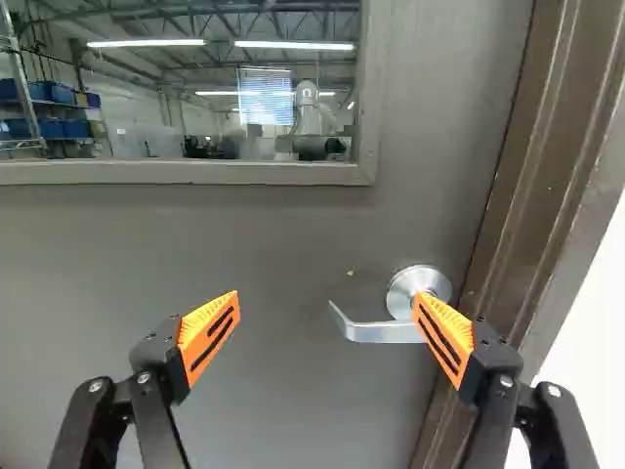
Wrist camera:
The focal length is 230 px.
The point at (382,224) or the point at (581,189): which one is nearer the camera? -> point at (581,189)
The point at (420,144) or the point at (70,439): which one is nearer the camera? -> point at (70,439)
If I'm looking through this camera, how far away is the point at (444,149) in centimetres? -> 25
